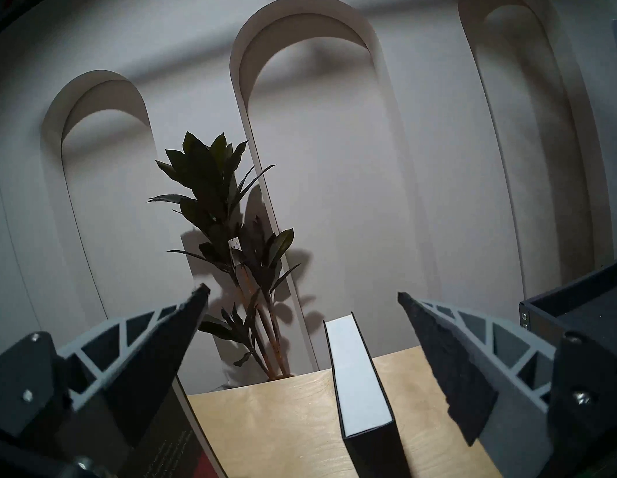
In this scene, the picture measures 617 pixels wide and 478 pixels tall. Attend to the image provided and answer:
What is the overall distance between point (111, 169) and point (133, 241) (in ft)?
1.55

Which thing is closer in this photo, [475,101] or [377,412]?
[377,412]

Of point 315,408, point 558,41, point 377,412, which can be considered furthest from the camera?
point 558,41

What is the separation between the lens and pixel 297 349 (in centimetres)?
157.2

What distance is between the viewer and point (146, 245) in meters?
1.67

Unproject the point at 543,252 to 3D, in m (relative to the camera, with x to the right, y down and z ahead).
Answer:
(1.534, 0.106, 1.656)

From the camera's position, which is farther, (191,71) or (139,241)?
(139,241)

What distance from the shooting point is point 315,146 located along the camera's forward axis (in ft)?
5.21

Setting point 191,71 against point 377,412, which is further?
point 191,71

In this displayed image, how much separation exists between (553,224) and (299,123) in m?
1.75

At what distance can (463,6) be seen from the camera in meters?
1.43

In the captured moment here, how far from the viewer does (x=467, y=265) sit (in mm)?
1483

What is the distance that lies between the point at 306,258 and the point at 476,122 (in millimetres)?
1203

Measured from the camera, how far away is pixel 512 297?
59.32 inches

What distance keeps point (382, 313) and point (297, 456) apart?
54.87 inches

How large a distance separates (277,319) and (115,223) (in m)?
1.17

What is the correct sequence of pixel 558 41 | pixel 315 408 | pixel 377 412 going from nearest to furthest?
pixel 377 412 → pixel 315 408 → pixel 558 41

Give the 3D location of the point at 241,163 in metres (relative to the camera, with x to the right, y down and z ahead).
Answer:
(-0.348, -0.384, 1.416)

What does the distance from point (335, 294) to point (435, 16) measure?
167.3cm

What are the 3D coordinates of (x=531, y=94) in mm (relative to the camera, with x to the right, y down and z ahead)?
(1420, -899, 1506)

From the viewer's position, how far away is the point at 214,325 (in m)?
1.32

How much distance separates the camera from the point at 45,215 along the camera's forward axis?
1.47 m

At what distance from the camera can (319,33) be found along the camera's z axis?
4.878 ft
